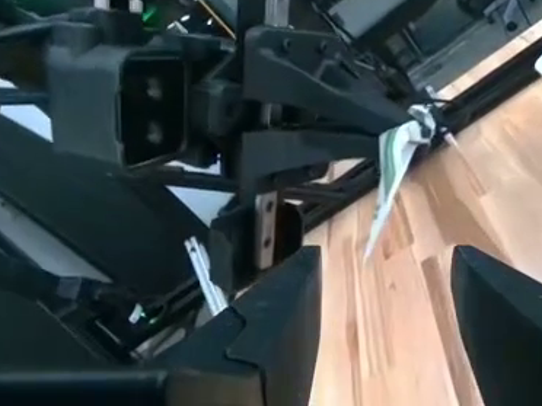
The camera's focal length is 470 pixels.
1. Pixel x=111, y=355 and pixel x=3, y=335: which is further from the camera? Answer in a sentence.
Of pixel x=111, y=355 and pixel x=3, y=335, the more remote from the camera is pixel x=3, y=335.
2. Find out if pixel x=182, y=24 is farther than 0.2 m from the camera
Yes or no?
Yes.
3. Checking: how far is pixel x=139, y=117 from my camera right now? Answer in a sentence.
The camera sees pixel x=139, y=117 at a depth of 0.20 m.
4. pixel x=28, y=179 further than 2 m from cam
Yes or no?
Yes.
